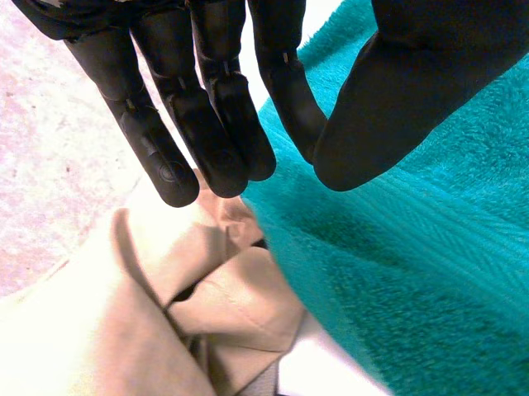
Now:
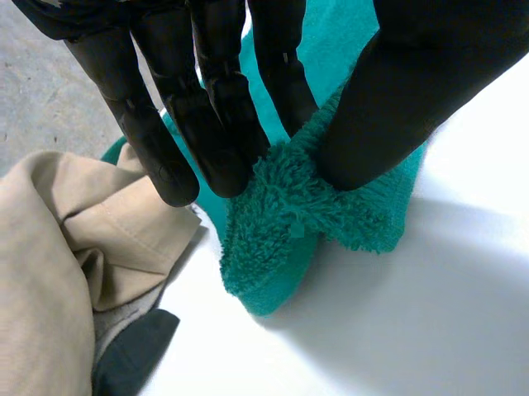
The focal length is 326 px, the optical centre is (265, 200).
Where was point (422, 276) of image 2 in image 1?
out of view
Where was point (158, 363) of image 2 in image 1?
out of view
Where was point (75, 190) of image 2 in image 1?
[167, 263]
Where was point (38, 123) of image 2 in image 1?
[48, 154]
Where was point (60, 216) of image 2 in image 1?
[163, 303]
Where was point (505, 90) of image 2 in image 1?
out of view
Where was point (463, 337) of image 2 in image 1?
out of view
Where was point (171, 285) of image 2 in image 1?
[290, 361]
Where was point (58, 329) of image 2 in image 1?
out of view
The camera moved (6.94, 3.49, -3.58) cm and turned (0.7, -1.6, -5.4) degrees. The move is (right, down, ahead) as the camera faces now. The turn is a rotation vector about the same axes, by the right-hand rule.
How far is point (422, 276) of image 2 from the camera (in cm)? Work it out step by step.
In image 1: out of view, so can't triangulate
Depth ≈ 11.6 cm
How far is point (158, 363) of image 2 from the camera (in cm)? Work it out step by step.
In image 1: out of view, so can't triangulate
Depth ≈ 16.7 cm
